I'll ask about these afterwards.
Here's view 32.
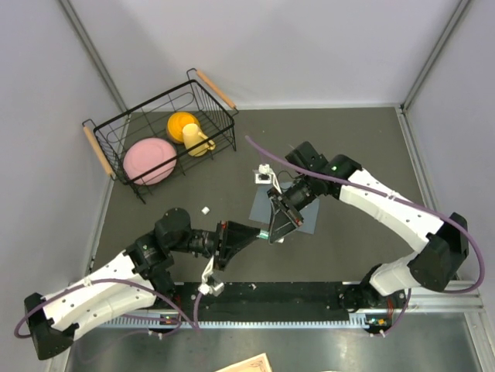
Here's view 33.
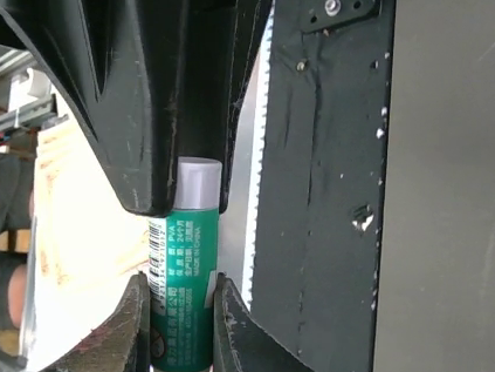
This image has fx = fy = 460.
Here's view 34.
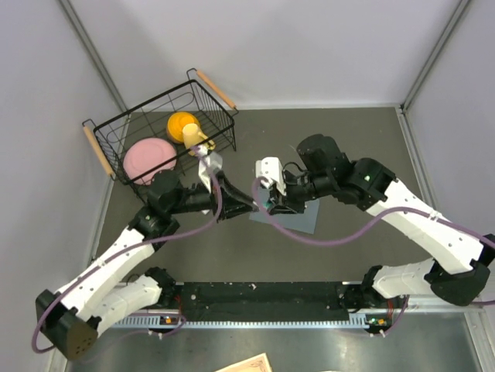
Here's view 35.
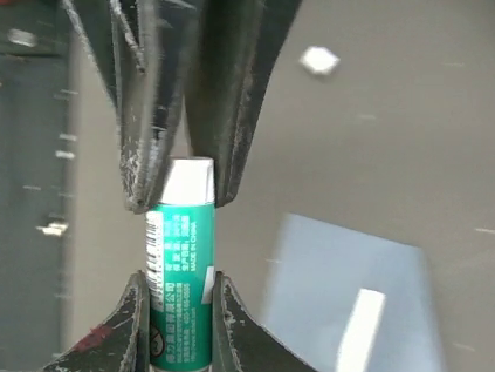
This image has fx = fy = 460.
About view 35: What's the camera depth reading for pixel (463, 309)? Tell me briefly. Close to 452 mm.
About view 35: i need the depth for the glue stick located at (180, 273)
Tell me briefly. It's 119 mm away.
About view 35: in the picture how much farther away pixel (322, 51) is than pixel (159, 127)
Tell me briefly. I'd say 352 mm.
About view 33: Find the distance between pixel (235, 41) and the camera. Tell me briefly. The depth is 133 mm.
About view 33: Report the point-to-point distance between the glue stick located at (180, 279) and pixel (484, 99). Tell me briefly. It comes to 286 mm.
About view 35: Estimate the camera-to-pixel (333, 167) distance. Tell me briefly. Its depth is about 457 mm.
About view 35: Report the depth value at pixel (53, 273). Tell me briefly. It's 399 mm away.
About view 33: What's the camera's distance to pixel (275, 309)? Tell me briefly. Roughly 400 mm from the viewpoint.
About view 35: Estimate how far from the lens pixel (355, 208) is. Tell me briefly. Somewhere near 454 mm.
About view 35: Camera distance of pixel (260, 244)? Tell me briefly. The camera is 434 mm from pixel (260, 244).
